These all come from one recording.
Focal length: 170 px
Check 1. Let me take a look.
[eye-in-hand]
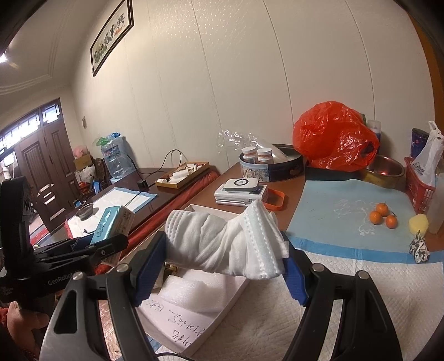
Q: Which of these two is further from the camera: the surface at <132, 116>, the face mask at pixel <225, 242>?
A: The surface at <132, 116>
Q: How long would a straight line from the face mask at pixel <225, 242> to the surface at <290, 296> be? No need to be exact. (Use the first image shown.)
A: 214 mm
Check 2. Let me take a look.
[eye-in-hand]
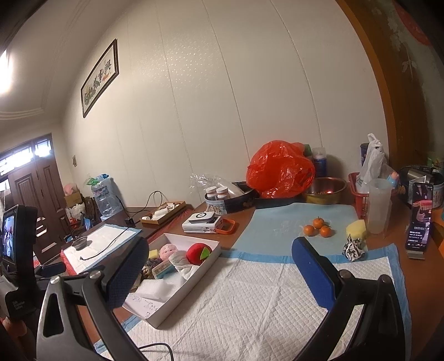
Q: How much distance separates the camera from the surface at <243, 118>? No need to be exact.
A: 832 mm
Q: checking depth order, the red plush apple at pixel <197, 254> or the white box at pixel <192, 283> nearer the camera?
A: The white box
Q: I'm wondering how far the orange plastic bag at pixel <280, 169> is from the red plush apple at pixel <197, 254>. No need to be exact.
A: 425 mm
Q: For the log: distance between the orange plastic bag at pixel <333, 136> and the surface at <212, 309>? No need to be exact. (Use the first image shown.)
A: 543 mm
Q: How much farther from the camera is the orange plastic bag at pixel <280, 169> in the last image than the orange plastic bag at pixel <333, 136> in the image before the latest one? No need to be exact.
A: 195 mm
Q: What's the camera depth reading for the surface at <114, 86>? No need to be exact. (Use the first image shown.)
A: 1224 mm
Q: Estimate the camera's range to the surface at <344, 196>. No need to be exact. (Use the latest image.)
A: 559 mm
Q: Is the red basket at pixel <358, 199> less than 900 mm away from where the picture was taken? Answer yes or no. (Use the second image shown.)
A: Yes
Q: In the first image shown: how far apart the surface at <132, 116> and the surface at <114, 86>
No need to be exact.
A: 451 mm
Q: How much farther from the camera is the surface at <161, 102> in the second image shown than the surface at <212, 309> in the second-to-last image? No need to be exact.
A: 803 mm
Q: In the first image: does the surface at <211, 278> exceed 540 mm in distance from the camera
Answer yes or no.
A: No
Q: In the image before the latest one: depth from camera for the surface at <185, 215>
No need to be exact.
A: 121 mm
